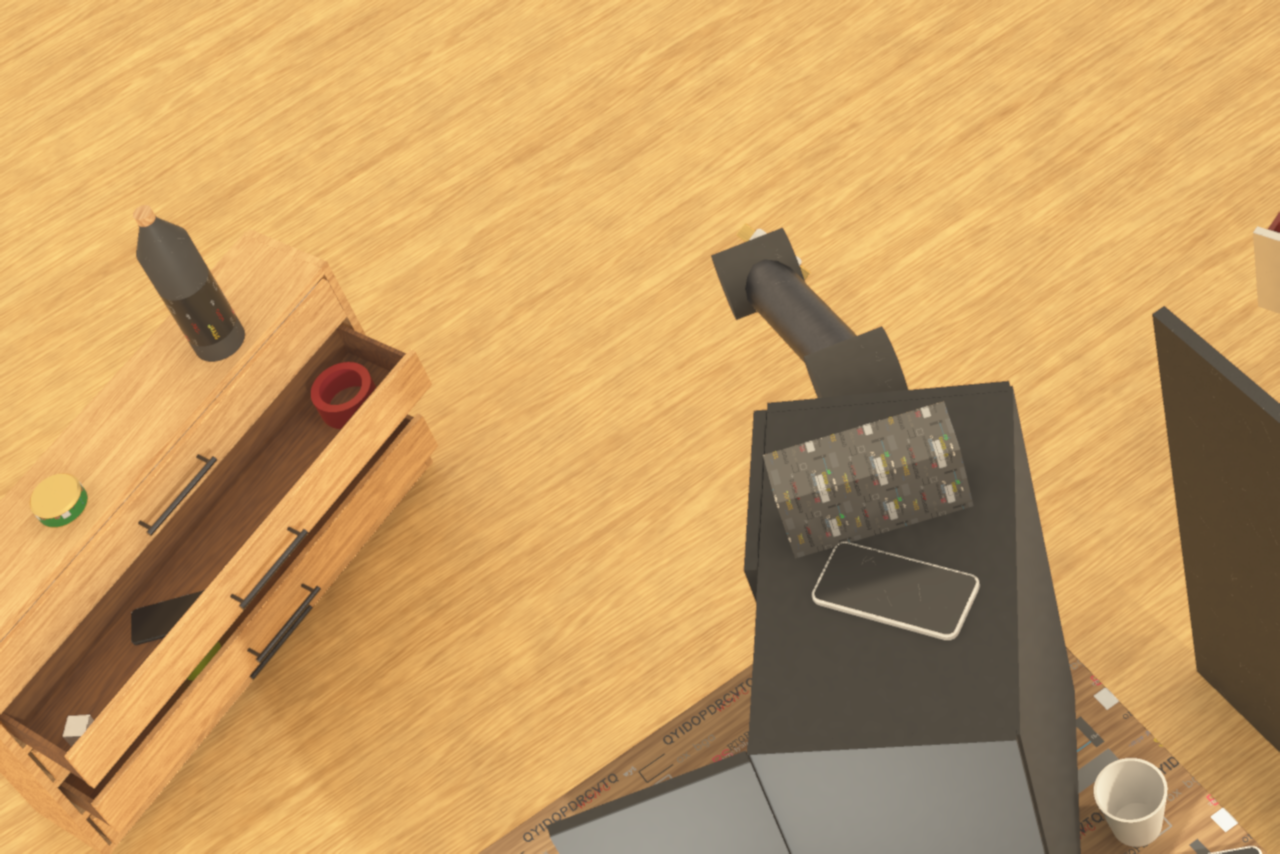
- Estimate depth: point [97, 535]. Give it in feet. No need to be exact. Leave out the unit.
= 12
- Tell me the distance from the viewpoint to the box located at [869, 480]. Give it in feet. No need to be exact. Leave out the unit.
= 7
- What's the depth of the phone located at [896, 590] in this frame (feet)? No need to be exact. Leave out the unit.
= 7
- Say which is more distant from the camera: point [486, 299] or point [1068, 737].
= point [486, 299]
